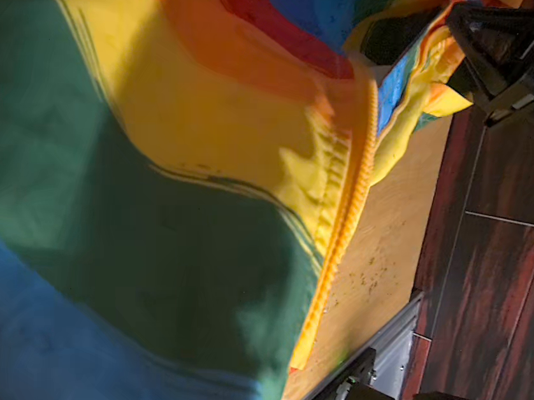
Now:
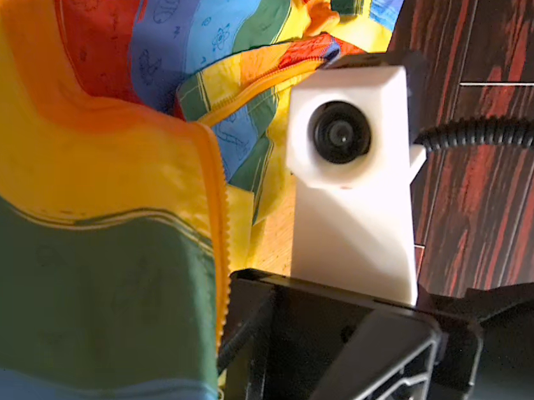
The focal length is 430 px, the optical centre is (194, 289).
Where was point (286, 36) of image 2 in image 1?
out of view
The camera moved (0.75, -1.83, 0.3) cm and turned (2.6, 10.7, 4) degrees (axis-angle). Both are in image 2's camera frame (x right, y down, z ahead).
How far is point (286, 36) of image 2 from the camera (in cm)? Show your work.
Same point in image 1: out of view, so can't triangulate
Depth ≈ 33.8 cm
